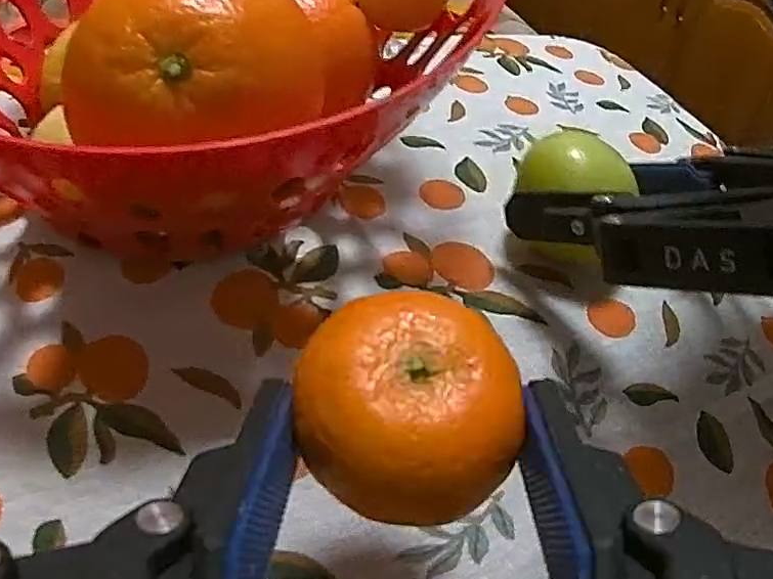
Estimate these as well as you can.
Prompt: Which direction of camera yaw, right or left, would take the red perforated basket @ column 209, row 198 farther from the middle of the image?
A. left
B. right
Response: B

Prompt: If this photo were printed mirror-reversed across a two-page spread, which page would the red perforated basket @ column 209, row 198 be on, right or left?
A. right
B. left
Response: A

